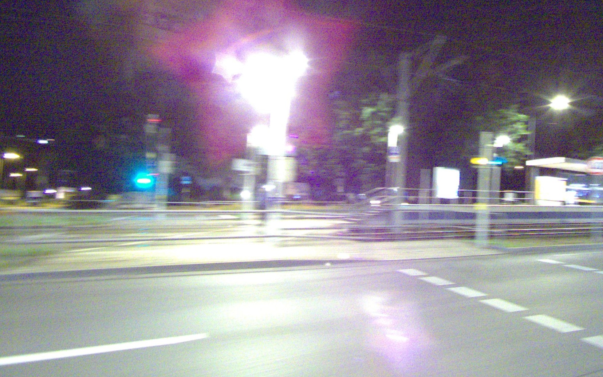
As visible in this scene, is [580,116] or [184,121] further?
[580,116]

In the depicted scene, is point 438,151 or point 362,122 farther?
point 438,151

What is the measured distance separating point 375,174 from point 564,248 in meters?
23.8

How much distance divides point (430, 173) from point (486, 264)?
41.8 m

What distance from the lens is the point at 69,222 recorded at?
1402cm

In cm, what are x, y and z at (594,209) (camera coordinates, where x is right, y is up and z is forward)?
(2096, -143, 2442)

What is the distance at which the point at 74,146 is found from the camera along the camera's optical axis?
3611 cm

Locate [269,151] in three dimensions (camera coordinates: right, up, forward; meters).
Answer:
(-0.81, 0.91, 9.30)

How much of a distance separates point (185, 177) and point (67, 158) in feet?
40.0

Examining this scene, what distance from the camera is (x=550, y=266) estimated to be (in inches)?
282

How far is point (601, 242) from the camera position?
10.6 meters

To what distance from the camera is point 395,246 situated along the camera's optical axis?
30.2 feet

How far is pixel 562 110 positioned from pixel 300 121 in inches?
2207

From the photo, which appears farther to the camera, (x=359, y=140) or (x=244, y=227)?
(x=359, y=140)

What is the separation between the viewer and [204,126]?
36.8m

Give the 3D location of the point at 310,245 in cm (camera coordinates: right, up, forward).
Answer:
(23, -137, 893)

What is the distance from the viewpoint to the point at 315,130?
3610 cm

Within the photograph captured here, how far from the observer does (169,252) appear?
24.5ft

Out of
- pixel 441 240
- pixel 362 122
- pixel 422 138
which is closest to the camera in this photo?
pixel 441 240

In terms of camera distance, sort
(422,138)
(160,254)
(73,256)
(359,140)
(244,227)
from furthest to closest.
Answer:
(422,138) → (359,140) → (244,227) → (73,256) → (160,254)

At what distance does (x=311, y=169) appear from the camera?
37993 millimetres

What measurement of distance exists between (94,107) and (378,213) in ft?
92.2

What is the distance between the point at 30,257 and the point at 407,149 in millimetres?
52601
